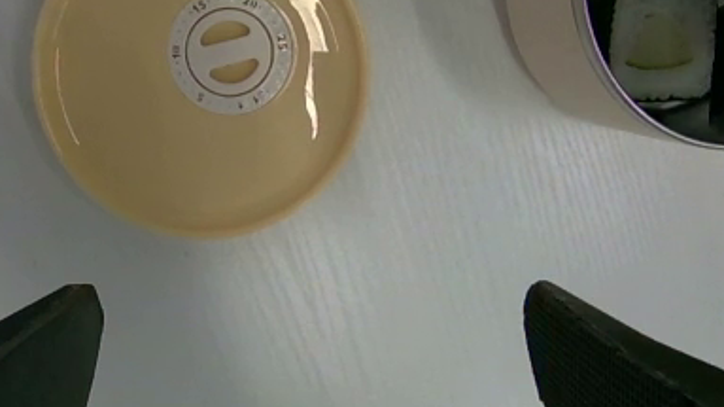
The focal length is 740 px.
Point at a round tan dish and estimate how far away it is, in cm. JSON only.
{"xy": [201, 50], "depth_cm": 25.6}
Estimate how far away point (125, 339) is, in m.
0.281
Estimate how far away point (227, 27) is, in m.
0.255
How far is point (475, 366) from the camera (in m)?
0.304
